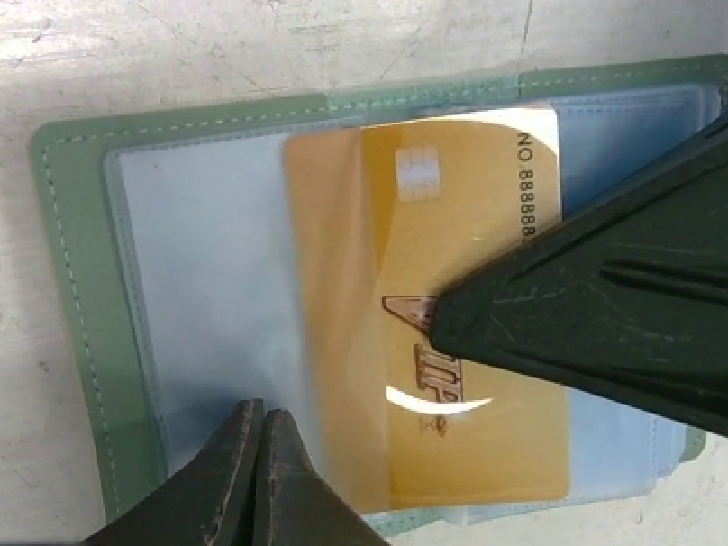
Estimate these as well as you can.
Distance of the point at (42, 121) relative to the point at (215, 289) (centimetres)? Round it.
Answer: 4 cm
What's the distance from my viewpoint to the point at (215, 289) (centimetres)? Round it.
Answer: 14 cm
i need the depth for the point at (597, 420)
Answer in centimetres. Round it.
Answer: 16 cm
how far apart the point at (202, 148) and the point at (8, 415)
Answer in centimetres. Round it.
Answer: 6 cm
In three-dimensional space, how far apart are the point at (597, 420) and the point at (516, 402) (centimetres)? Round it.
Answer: 2 cm
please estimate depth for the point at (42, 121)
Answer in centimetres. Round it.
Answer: 12 cm
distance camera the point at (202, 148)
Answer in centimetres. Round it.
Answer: 14 cm
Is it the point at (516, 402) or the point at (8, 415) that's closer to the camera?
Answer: The point at (8, 415)
